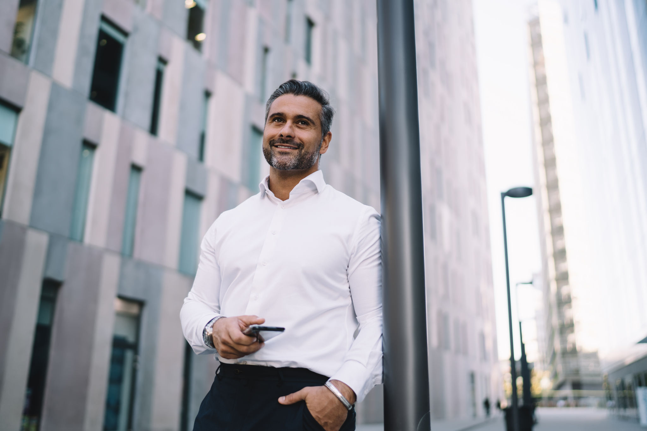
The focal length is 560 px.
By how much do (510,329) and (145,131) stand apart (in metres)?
10.8

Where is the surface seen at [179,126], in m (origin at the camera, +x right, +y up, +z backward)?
(-3.99, 2.48, -15.50)

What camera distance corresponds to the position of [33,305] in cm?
1088

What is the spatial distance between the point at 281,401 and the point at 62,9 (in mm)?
12795

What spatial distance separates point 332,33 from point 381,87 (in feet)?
81.3

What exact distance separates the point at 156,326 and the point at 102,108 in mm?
5429

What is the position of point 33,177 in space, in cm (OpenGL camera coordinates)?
(-580, 76, -1121)

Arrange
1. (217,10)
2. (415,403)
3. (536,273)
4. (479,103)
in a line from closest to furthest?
(415,403)
(217,10)
(536,273)
(479,103)

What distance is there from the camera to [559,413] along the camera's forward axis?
54188mm

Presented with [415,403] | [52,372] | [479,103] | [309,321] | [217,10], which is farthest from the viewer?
[479,103]

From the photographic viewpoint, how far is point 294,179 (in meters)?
2.48

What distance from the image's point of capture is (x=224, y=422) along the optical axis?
6.99 feet

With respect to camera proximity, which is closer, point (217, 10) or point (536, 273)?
point (217, 10)

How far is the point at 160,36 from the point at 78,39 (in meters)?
2.91

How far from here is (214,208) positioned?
16.4 metres

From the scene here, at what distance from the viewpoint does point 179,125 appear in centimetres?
1552

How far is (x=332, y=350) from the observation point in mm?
2166

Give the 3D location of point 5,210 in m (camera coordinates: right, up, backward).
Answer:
(-6.04, 0.09, -10.62)

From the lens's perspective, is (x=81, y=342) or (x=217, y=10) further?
(x=217, y=10)

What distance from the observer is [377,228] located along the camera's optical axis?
229 cm

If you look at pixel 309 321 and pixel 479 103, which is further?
pixel 479 103

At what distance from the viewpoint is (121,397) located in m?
12.8

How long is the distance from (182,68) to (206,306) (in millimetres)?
14551
